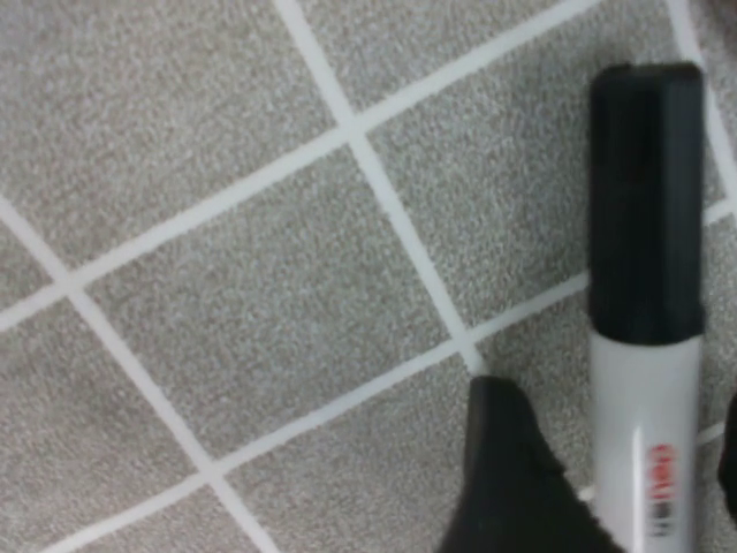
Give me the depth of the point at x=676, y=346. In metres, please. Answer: Approximately 0.104 metres.
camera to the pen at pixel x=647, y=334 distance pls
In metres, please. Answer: Approximately 0.103 metres.
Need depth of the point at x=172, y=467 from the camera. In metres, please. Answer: Approximately 0.118 metres.
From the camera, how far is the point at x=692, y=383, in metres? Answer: Approximately 0.107 metres.
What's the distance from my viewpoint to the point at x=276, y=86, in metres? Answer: Approximately 0.099 metres.
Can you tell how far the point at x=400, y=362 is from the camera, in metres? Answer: Approximately 0.115 metres.
